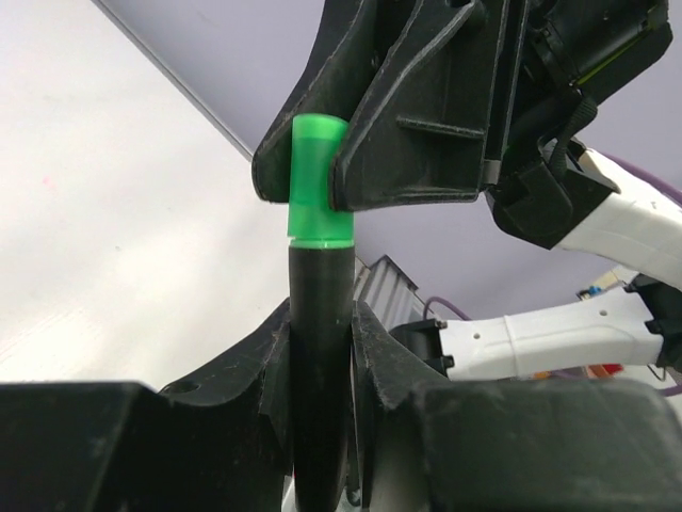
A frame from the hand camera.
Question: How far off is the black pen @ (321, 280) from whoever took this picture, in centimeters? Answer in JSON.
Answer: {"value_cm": 10.9}

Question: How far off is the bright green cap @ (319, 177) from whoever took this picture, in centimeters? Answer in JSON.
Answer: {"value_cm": 10.5}

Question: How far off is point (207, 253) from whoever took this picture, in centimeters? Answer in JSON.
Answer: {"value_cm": 48.8}

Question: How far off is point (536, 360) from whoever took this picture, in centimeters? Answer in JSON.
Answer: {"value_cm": 39.8}

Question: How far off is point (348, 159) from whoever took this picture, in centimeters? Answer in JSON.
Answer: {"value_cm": 10.4}

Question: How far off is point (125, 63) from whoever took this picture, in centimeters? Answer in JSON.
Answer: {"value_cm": 56.0}

